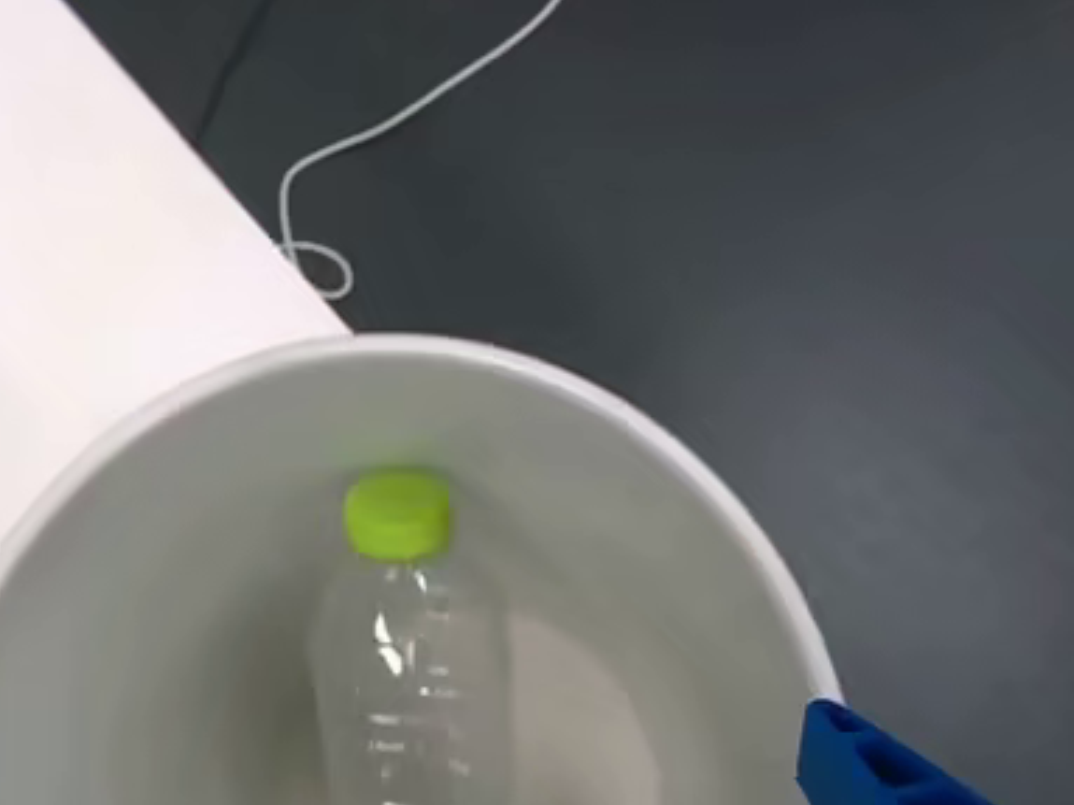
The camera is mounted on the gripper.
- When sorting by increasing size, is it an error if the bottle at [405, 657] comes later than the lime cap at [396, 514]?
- no
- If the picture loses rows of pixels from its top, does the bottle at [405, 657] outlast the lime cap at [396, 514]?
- yes
